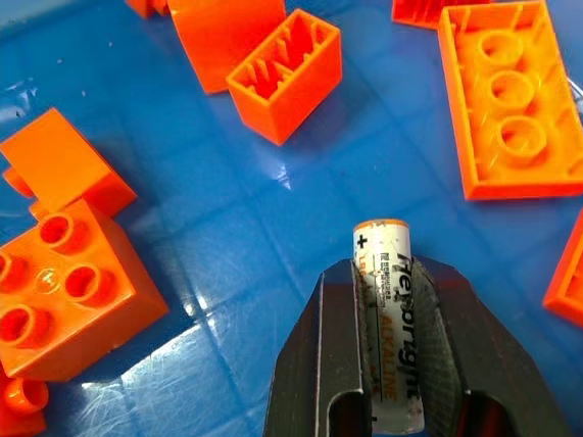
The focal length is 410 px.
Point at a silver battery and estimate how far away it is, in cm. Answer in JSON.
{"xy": [386, 328], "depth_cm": 8.9}
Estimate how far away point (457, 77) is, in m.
0.115
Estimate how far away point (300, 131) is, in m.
0.127
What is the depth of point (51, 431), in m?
0.100
